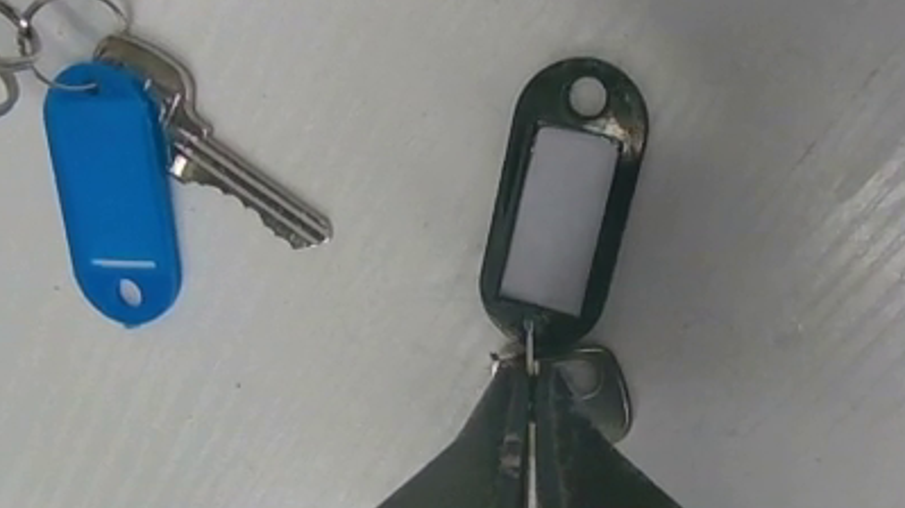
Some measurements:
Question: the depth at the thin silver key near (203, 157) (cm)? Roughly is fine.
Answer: It's about 16cm away.

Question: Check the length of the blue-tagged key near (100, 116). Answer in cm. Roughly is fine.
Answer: About 5cm, I think.

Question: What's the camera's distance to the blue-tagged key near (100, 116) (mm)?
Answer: About 155mm.

